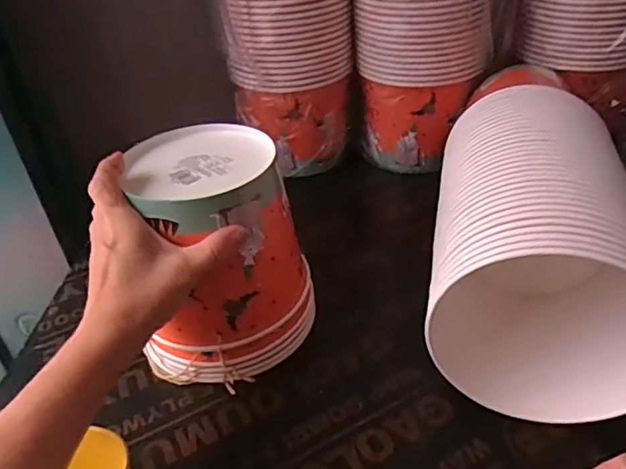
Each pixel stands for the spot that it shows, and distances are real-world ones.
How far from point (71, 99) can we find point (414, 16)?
1.305ft

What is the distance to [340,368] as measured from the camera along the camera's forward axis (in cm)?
47.1

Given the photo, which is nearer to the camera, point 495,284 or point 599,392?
point 599,392

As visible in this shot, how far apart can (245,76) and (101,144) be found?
19.2 cm

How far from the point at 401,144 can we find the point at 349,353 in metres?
0.329

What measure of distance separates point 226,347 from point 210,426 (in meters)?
0.065

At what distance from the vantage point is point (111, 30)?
605 millimetres

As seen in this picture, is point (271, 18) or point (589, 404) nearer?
point (589, 404)

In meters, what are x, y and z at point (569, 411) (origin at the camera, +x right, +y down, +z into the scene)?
(0.197, 0.136, 0.407)

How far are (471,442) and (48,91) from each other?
0.548m

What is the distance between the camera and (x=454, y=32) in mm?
588

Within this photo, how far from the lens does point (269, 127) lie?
2.222ft

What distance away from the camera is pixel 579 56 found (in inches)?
24.56

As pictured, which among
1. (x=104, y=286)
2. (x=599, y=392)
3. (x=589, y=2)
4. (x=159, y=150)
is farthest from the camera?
(x=589, y=2)

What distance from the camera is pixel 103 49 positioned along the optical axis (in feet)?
1.995

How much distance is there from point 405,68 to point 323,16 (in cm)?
11.7

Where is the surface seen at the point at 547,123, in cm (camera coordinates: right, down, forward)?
(20.9, -9.9, 47.5)

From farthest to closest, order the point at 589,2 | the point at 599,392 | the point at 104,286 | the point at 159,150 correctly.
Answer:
1. the point at 589,2
2. the point at 159,150
3. the point at 599,392
4. the point at 104,286

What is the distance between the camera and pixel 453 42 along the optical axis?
59.5 cm

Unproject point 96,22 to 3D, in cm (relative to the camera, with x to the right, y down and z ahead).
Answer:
(-24.5, -24.0, 59.2)

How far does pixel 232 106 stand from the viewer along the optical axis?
699 mm

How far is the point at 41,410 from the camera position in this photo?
0.293m

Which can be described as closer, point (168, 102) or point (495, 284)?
point (495, 284)
